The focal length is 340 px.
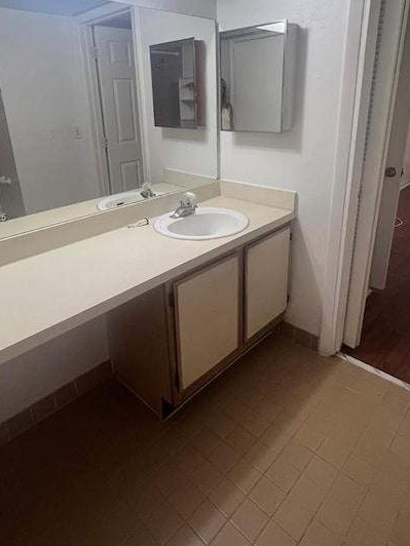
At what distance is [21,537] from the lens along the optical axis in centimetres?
135

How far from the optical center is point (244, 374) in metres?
1.97

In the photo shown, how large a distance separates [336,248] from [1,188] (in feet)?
5.14

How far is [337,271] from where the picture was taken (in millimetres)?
1846

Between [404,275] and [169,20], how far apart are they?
2.57 metres

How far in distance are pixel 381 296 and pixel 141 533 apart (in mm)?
2122

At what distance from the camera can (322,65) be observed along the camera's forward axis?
4.80ft

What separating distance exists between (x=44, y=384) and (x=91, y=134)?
1190mm

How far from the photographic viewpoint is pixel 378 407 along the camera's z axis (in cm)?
178

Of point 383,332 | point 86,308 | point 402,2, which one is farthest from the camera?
point 383,332

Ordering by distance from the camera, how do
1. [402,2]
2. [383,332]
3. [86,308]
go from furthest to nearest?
[383,332] → [402,2] → [86,308]

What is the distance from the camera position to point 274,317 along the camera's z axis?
6.73 feet

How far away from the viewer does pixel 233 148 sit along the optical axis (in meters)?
1.95

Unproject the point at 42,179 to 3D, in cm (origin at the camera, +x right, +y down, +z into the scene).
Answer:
(-69, -41, 141)

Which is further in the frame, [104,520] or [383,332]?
[383,332]

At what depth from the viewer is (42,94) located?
1.32 m

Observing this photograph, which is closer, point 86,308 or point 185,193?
point 86,308

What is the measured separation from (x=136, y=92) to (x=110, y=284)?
3.42ft

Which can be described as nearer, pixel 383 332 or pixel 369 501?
pixel 369 501

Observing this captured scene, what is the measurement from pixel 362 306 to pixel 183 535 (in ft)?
4.44

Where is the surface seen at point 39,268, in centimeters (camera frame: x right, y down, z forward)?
(-63, -3, 132)

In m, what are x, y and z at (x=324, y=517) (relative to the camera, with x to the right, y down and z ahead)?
(0.42, 0.84, 1.39)

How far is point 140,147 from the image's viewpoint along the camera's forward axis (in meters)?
1.72
